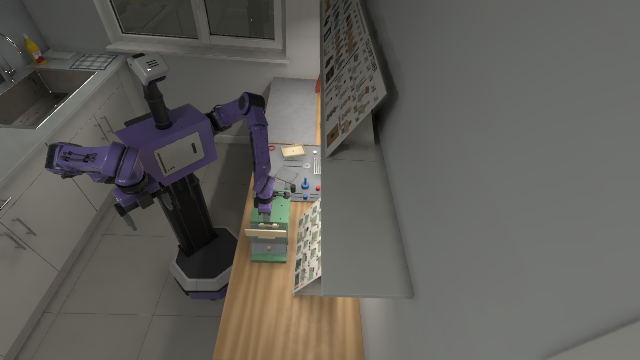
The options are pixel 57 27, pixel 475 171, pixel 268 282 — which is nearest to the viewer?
pixel 475 171

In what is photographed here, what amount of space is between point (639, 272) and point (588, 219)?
0.060 meters

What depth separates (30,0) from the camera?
224.8cm

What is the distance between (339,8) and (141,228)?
2197mm

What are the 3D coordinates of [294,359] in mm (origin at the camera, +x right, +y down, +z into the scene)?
(-100, 701, 1169)

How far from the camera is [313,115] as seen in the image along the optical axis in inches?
91.14

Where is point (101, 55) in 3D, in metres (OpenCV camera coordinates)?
(-1.831, -1.043, 2.508)

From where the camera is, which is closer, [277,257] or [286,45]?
[277,257]

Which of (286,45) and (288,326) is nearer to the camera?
(288,326)

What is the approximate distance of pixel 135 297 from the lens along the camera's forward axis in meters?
2.055

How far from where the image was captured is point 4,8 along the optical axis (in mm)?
2119

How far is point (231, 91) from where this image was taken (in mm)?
2800

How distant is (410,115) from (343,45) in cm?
70.4

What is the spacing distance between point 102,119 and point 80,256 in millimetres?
1050

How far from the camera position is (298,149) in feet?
6.607

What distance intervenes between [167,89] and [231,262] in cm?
179.3

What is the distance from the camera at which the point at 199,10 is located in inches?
92.83

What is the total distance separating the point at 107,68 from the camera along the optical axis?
2.376m

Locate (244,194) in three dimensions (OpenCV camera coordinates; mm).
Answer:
(-695, 133, 2755)

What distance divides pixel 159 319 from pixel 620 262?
7.607 ft

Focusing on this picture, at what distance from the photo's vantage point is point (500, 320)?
0.415 metres

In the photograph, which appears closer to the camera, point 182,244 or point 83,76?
point 182,244

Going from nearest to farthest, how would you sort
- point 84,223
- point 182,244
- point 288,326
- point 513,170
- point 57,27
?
point 513,170 < point 288,326 < point 182,244 < point 84,223 < point 57,27
